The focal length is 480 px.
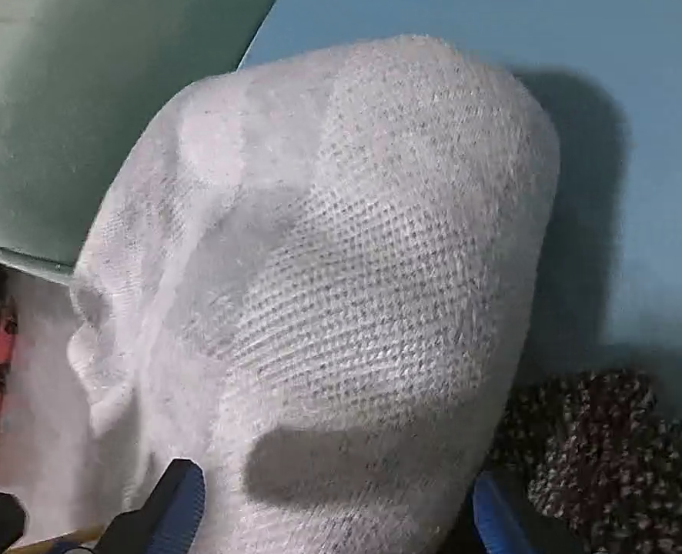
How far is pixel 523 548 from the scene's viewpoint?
0.074m

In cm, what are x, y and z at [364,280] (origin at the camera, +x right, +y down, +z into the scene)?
(0.5, 0.1, 11.2)

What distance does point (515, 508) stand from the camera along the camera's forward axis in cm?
8.5

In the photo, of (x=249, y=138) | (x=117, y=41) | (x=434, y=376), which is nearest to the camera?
(x=434, y=376)

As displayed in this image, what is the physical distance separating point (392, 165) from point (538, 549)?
9.3 cm

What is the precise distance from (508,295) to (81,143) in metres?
0.307

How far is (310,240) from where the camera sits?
12.0 cm

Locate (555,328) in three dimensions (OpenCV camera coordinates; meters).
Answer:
(0.067, 0.015, 0.138)

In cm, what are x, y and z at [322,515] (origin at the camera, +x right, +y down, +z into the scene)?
(-0.4, 5.7, 10.4)

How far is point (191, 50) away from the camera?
327 mm

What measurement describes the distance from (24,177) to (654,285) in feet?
1.201

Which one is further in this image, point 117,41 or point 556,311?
point 117,41

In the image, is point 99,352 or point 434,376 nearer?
point 434,376

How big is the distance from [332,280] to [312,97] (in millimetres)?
59

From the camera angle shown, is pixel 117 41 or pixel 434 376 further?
pixel 117 41

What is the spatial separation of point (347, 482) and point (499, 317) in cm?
5.5

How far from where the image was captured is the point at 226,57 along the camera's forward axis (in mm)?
342

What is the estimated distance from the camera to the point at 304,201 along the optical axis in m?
0.127

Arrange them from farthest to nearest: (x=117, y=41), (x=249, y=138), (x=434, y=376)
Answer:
(x=117, y=41) → (x=249, y=138) → (x=434, y=376)

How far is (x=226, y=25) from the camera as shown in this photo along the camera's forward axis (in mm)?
338

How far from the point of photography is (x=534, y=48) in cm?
17.0

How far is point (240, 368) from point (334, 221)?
44 millimetres

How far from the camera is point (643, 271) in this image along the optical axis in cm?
12.2
